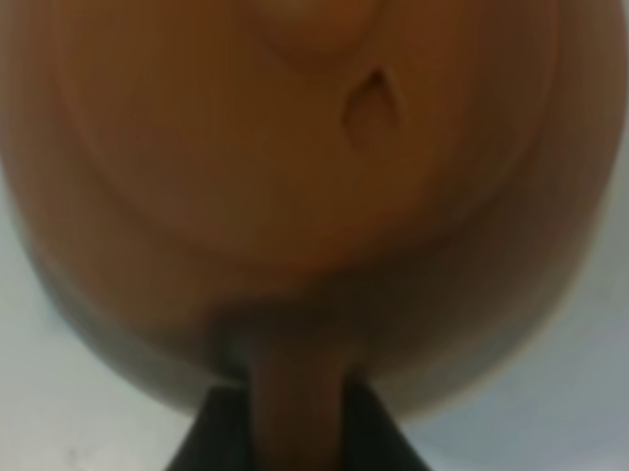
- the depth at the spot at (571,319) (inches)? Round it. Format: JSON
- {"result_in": 7}
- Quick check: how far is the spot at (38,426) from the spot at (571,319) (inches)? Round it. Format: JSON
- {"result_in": 4}
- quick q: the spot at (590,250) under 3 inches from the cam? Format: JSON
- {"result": false}
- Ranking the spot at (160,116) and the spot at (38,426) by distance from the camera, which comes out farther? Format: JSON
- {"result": "spot at (38,426)"}
